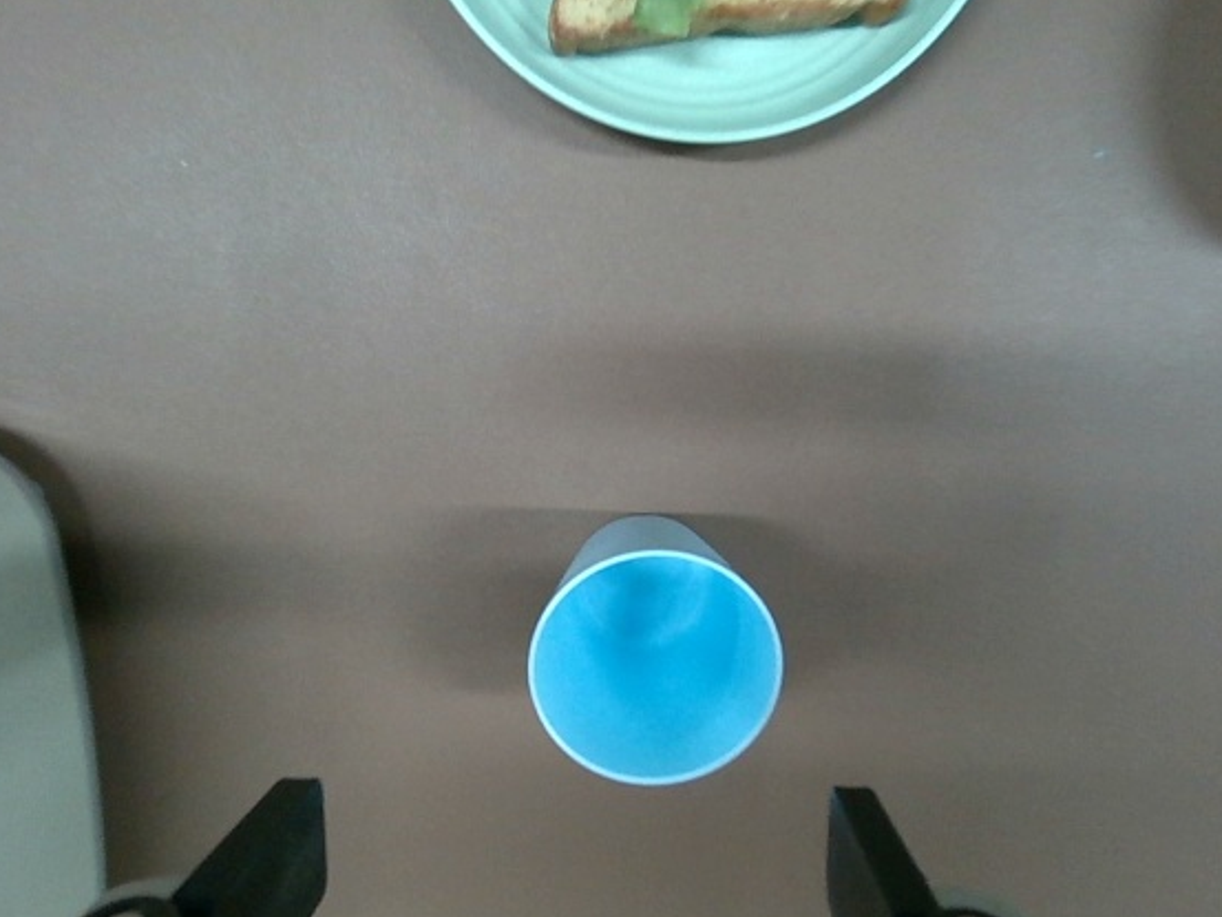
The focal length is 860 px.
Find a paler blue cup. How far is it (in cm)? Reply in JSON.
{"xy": [657, 648], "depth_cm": 34.2}
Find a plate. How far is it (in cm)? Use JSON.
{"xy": [721, 89], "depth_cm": 28.9}
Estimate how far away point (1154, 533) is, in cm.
34.0
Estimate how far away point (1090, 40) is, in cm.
29.6
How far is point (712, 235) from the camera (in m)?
0.31
